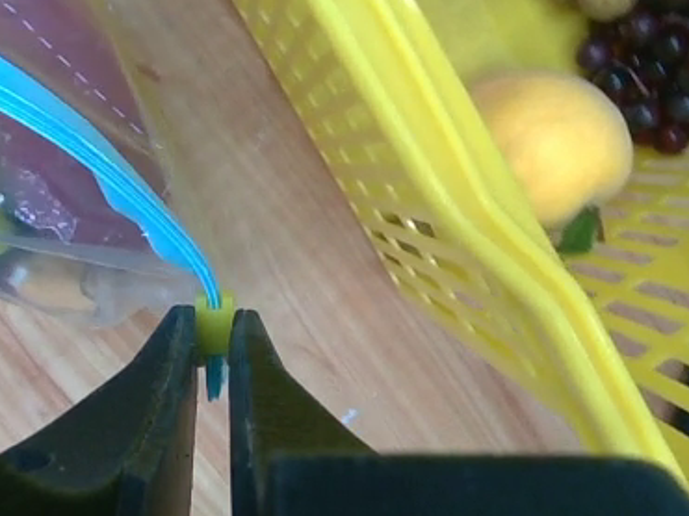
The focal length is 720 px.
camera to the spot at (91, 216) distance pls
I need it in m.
Roughly 0.16 metres.
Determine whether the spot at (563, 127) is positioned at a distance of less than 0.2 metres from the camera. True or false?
False.
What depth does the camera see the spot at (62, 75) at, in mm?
It's 165 millimetres away.
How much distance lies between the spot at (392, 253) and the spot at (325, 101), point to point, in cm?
Roughly 9 centimetres.
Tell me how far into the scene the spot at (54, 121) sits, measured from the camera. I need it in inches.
It's roughly 6 inches from the lens.
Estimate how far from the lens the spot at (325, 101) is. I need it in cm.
Depth: 29 centimetres.
